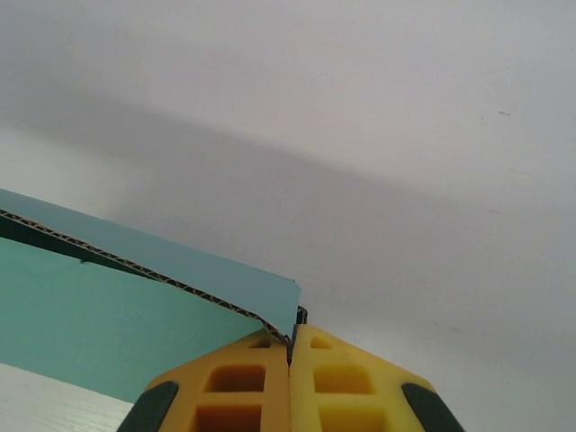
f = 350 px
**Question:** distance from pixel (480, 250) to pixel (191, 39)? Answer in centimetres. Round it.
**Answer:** 26

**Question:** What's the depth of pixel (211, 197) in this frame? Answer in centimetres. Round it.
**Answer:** 24

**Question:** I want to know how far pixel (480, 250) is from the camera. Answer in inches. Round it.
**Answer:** 9

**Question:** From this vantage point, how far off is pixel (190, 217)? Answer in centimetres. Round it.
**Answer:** 23

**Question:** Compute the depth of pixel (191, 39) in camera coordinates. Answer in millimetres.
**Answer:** 272

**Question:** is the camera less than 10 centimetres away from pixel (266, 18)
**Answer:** nope

